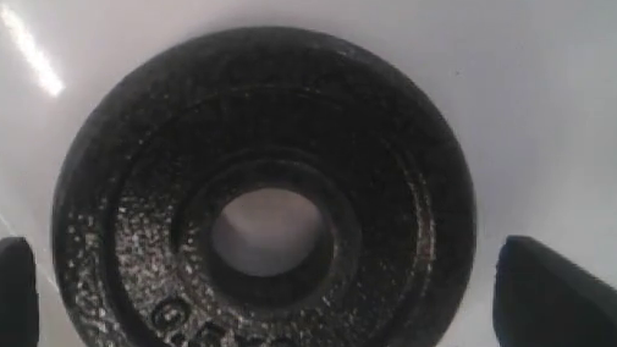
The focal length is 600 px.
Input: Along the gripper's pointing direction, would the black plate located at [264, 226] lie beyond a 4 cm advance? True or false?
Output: false
